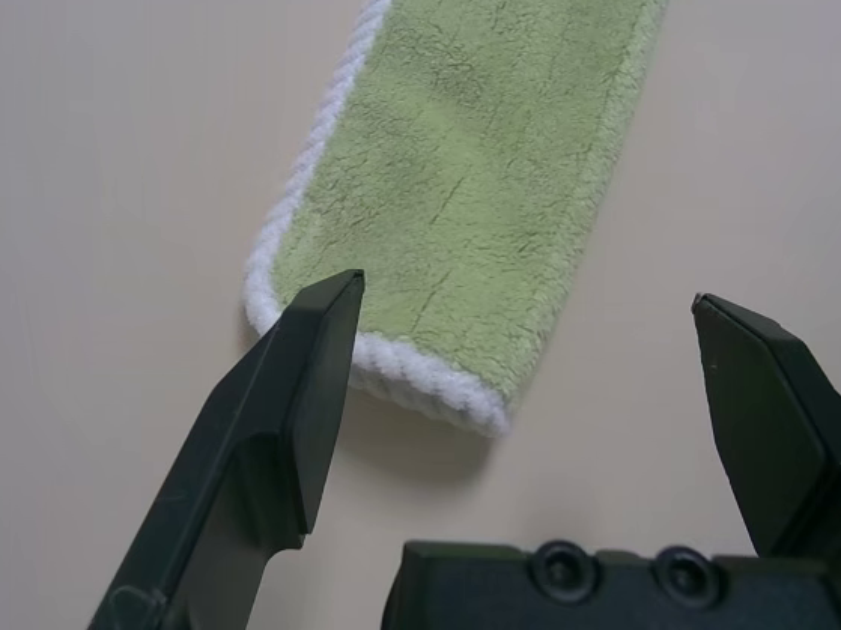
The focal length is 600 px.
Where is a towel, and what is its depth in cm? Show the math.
Location: (453, 170)
Endpoints: (336, 73), (606, 181)
Size in the image = sqrt((606 - 336)**2 + (181 - 73)**2) = 291 px
True size ~ 10.2 cm
Depth = focal length * true size / size in the image = 600 * 10.2 / 291 = 21.0 cm
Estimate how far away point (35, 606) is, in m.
0.177
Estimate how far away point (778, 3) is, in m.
0.225
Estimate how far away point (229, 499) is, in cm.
7.3
